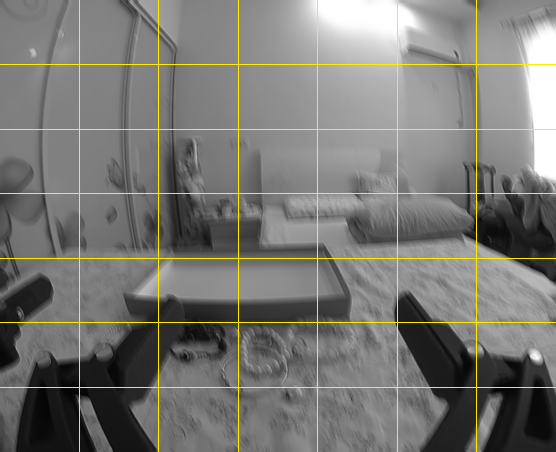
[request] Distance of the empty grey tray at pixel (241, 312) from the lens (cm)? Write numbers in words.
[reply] Thirty-one centimetres.
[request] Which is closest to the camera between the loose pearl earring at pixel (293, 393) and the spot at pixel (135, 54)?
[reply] The loose pearl earring at pixel (293, 393).
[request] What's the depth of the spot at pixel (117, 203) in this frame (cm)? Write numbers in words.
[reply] One hundred forty-three centimetres.
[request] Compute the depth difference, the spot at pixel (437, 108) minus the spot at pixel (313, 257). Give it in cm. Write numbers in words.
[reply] One hundred seventy-three centimetres.
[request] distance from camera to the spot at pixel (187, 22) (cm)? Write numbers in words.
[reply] One hundred ninety-six centimetres.
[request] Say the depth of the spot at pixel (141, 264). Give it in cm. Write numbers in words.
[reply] Fifty-one centimetres.
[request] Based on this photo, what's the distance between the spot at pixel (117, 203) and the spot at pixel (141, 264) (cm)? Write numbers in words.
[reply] One hundred twenty centimetres.
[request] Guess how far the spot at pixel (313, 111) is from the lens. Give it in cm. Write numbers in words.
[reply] Two hundred twenty-six centimetres.
